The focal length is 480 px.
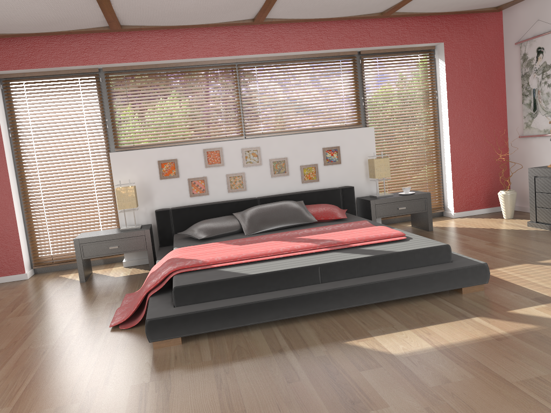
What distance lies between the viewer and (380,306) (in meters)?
3.05

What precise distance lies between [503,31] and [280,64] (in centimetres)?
277

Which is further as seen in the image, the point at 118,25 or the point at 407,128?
the point at 407,128

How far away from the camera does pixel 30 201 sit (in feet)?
16.5

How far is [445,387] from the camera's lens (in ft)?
6.55

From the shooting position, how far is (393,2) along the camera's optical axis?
15.4 feet

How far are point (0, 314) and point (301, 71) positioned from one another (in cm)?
385

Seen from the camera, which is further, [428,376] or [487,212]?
[487,212]

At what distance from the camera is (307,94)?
18.1 feet

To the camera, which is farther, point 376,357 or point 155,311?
point 155,311

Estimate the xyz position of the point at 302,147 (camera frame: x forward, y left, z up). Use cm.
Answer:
(529, -30, 66)

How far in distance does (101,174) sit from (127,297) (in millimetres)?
1852

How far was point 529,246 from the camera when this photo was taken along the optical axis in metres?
4.16

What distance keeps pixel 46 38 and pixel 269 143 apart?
2.47 meters

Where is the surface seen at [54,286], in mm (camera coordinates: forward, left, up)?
(4471, 2070, -754)

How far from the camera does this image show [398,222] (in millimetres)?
5950

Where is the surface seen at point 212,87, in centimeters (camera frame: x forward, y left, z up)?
(536, 71, 133)

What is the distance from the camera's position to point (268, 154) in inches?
205

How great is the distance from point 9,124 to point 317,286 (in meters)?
3.84

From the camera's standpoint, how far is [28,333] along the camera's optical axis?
3241mm

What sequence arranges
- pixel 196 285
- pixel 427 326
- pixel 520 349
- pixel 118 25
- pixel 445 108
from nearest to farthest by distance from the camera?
pixel 520 349
pixel 427 326
pixel 196 285
pixel 118 25
pixel 445 108

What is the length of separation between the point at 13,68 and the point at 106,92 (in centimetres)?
88

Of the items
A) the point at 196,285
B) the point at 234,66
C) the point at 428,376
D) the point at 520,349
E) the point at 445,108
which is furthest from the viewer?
the point at 445,108
